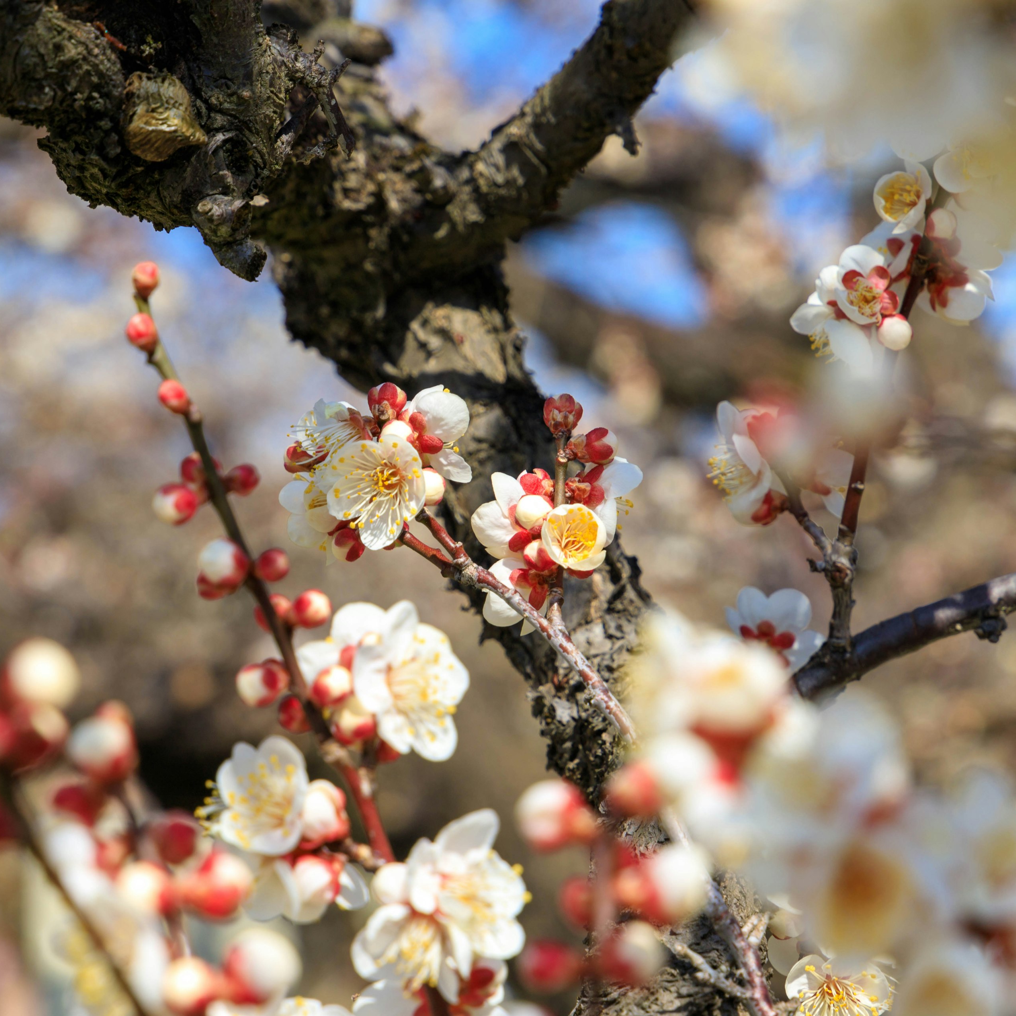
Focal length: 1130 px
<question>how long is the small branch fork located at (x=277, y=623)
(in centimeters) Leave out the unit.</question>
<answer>9.6</answer>
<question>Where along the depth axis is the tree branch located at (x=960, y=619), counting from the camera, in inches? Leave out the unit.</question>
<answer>7.8</answer>
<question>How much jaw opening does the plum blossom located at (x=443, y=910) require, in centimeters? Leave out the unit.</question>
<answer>2.8</answer>
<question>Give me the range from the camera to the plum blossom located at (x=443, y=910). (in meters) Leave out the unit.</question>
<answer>0.155</answer>
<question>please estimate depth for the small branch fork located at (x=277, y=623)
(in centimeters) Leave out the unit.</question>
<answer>18.0</answer>
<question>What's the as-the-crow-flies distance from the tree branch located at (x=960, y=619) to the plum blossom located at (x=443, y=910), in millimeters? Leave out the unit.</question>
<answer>104</answer>
